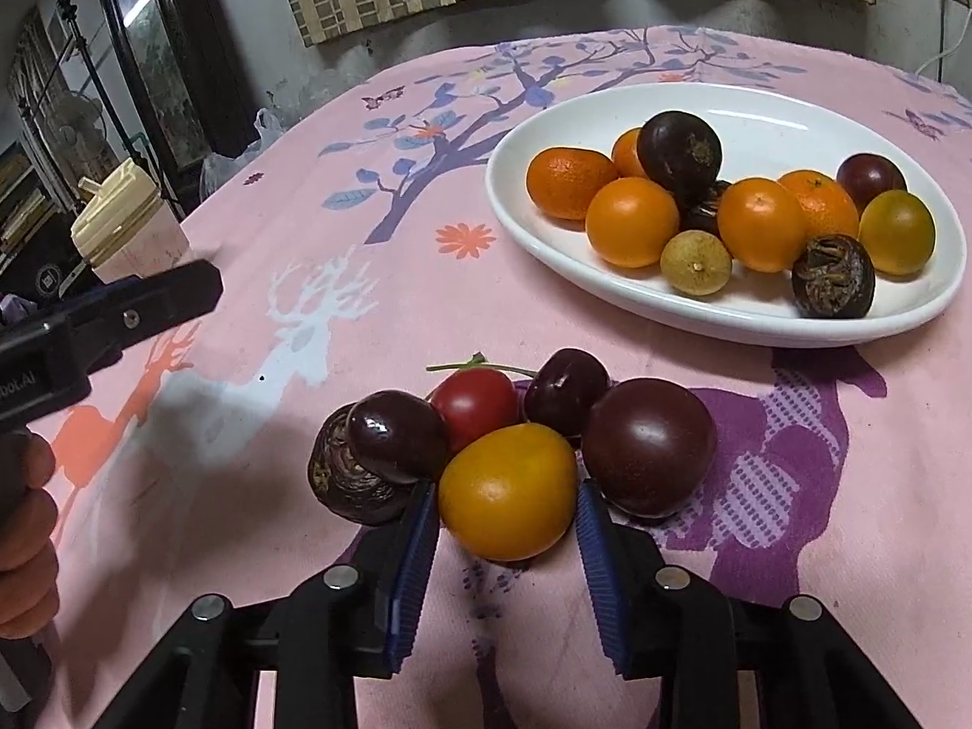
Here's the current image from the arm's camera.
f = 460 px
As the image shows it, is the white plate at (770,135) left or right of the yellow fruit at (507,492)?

Right

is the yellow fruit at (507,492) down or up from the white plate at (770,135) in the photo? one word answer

Down

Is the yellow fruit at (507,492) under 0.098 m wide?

Yes

